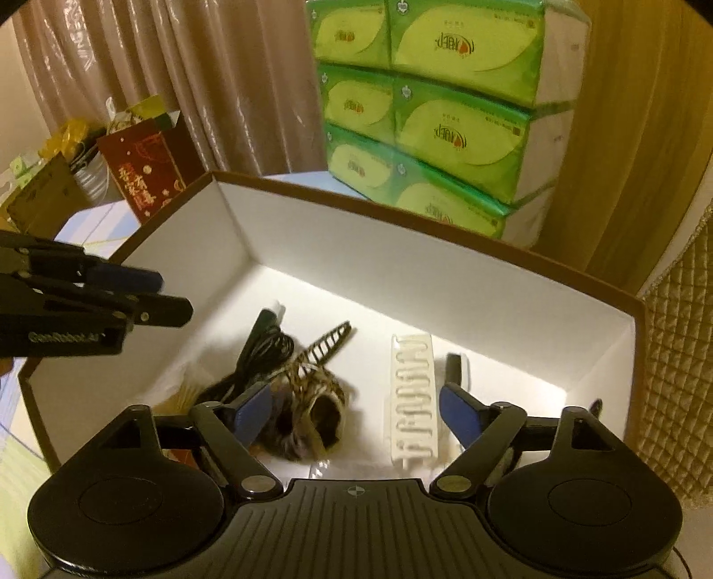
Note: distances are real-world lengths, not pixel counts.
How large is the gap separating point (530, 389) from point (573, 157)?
0.370 m

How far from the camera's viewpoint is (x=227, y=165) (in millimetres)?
1288

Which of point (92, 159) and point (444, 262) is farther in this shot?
point (92, 159)

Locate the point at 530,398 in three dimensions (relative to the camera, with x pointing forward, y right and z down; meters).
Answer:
(0.223, 0.134, 0.069)

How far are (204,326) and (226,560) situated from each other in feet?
0.948

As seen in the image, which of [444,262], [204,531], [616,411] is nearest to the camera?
[204,531]

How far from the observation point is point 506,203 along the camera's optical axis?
23.0cm

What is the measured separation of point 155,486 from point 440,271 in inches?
7.43

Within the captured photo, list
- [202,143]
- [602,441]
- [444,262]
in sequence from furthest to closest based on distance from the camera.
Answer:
1. [202,143]
2. [444,262]
3. [602,441]

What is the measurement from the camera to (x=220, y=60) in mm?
901

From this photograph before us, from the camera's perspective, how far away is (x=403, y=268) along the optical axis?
0.222m

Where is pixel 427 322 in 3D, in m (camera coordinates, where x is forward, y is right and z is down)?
(0.257, 0.056, 0.011)

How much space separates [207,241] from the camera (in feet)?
0.925

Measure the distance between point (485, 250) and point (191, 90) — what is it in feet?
4.413

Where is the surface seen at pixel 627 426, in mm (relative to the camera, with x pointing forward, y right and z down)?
(108, 126, 55)

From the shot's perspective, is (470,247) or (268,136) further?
(268,136)

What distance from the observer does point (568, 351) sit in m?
0.183

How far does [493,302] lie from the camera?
0.195 meters

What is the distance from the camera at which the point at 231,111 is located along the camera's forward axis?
1084mm

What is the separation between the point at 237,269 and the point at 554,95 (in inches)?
12.66

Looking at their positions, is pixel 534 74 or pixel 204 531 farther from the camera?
pixel 534 74

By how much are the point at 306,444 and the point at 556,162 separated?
30.0cm

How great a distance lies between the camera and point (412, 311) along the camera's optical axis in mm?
255
